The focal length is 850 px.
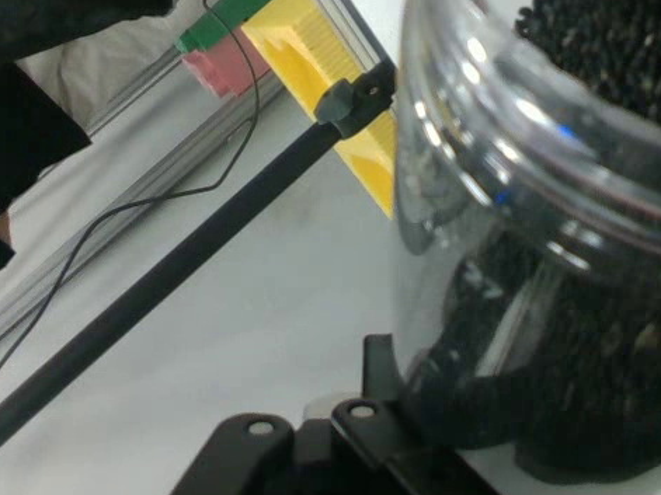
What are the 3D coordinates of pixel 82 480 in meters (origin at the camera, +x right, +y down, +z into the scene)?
(-0.351, 0.330, 1.248)

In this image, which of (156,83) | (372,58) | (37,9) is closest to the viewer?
(372,58)

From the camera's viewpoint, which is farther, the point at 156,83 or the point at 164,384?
the point at 156,83

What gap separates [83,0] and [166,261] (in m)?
0.486

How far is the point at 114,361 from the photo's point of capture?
4.696 feet

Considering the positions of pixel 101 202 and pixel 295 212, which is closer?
pixel 295 212

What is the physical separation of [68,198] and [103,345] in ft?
5.796

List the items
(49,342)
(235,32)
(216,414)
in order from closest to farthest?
(216,414), (49,342), (235,32)

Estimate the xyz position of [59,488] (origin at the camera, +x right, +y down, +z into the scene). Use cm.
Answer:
(-38.7, 34.6, 126.6)

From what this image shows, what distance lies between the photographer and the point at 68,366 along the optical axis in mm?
567

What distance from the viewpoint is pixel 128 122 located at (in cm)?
243.5

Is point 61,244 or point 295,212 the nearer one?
point 295,212

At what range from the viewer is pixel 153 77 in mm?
2579

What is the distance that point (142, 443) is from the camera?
1228mm

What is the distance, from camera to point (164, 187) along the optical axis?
1925 mm

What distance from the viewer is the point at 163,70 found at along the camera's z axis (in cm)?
258.9

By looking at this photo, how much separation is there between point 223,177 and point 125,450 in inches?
24.44

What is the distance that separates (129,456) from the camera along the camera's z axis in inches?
48.20

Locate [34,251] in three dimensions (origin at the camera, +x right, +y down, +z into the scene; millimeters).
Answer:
(-697, 9, 2062)

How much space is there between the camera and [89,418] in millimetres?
1353

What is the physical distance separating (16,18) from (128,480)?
24.42 inches

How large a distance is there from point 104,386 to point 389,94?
957mm

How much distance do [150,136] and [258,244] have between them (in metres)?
0.937
